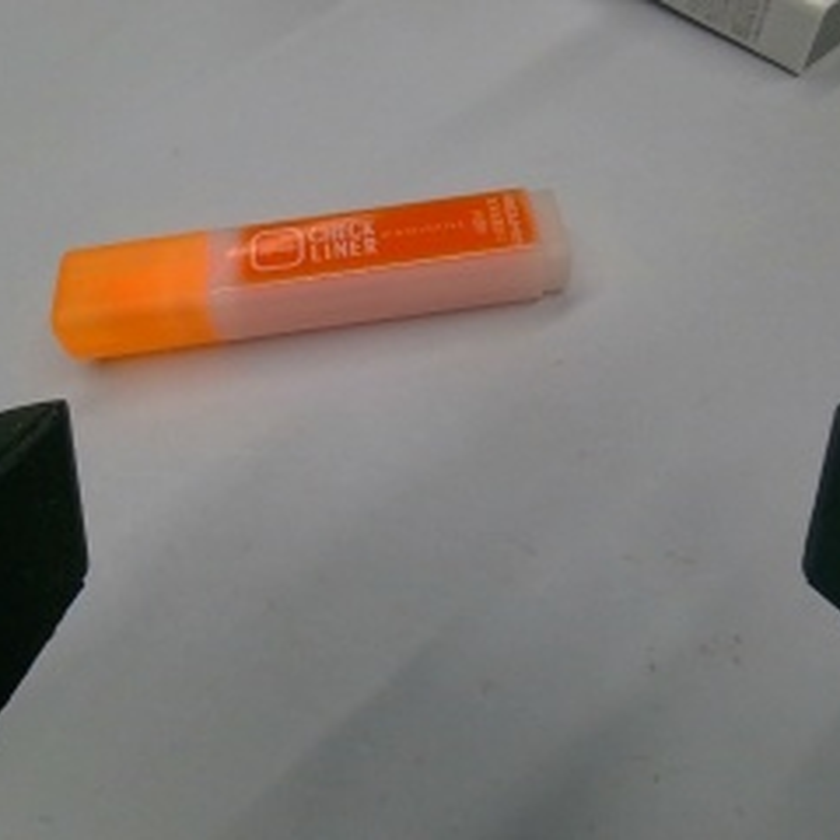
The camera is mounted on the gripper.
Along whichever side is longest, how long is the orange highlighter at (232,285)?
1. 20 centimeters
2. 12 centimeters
2
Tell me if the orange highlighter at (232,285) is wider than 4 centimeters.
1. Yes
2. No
2
